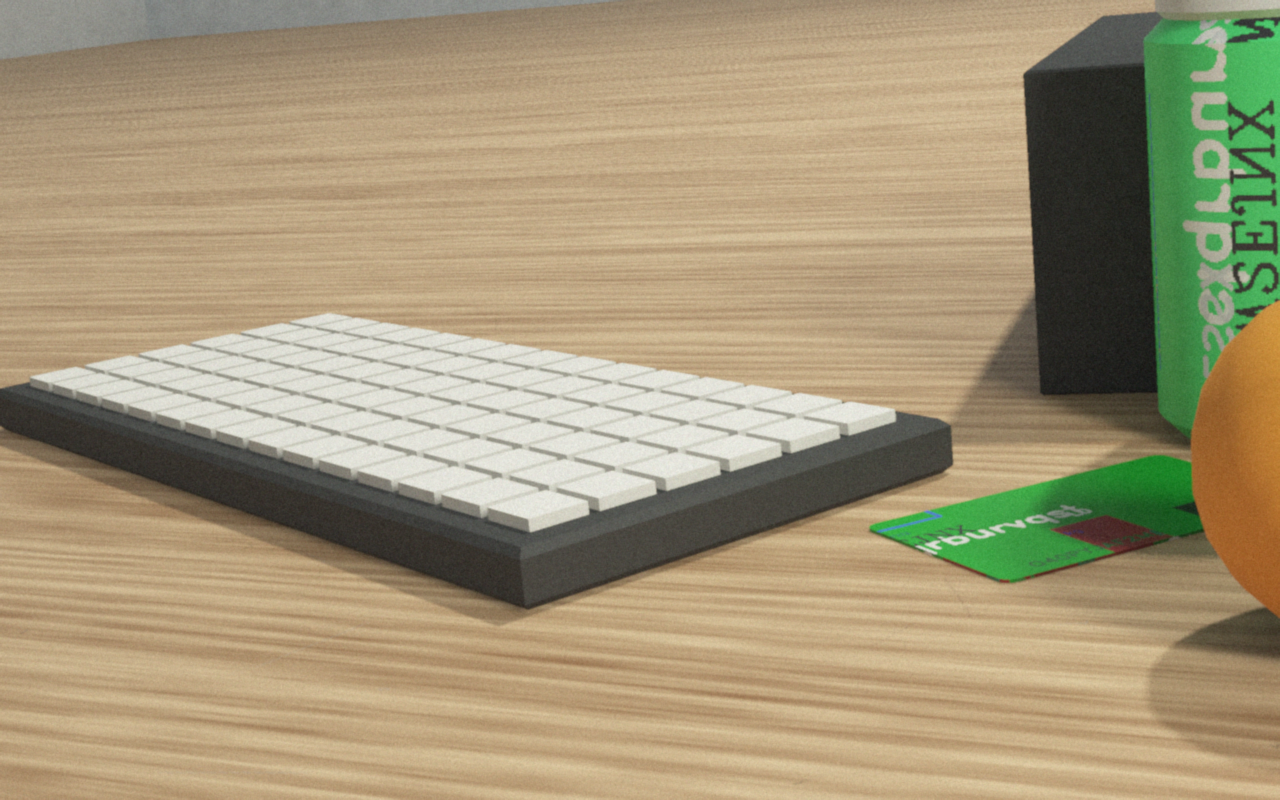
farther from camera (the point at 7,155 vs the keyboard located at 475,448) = point at 7,155
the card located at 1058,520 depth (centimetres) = 45.9
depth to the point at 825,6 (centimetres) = 317.9
